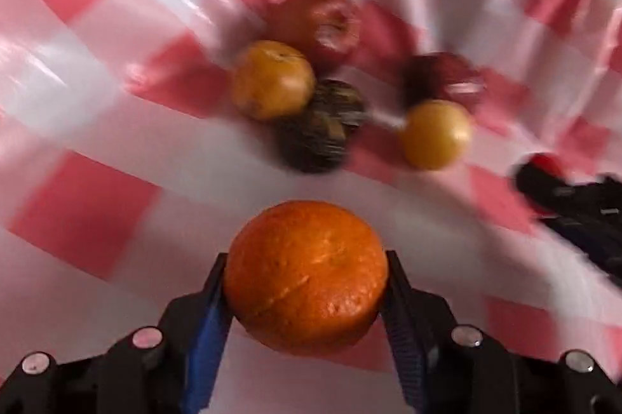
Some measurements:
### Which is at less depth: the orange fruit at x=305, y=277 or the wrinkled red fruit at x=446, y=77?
The orange fruit.

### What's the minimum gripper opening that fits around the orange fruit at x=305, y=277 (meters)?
0.041 meters.

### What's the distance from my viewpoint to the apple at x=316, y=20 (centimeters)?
23.0 centimeters.

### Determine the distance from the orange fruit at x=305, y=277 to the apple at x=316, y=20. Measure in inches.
7.2 inches.

